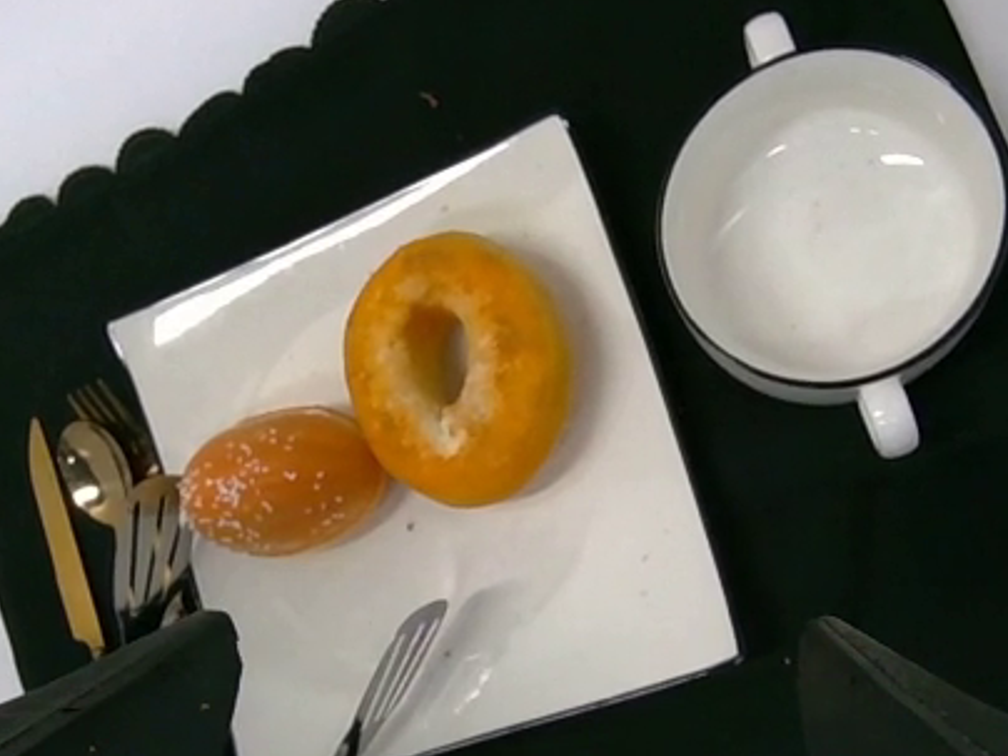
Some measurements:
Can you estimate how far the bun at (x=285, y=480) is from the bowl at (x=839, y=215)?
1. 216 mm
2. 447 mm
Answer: 1. 216 mm
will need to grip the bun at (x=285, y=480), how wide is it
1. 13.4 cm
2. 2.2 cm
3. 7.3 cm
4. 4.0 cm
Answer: 3. 7.3 cm
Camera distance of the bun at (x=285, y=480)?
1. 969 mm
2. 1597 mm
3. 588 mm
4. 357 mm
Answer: 4. 357 mm
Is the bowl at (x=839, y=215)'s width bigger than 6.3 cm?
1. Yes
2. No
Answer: 1. Yes
